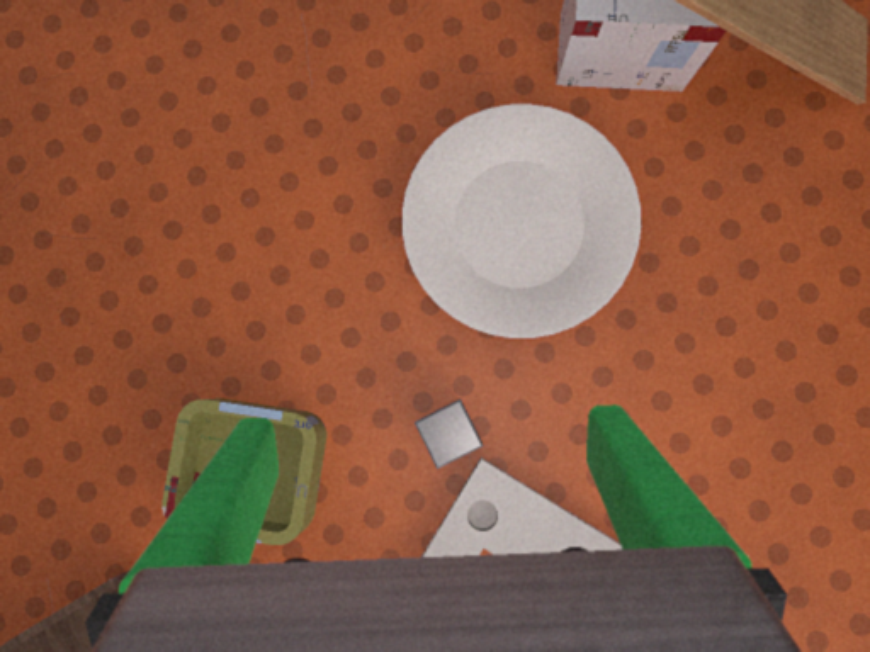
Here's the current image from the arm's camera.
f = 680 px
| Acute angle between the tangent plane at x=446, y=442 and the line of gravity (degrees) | 90° |
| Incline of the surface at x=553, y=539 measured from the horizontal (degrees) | 0° |
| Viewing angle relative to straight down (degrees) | 5° |
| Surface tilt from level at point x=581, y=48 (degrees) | 90° |
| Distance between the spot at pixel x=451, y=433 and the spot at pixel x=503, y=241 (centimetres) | 12cm |
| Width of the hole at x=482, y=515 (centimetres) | 2cm |
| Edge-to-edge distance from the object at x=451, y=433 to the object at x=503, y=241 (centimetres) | 4cm |
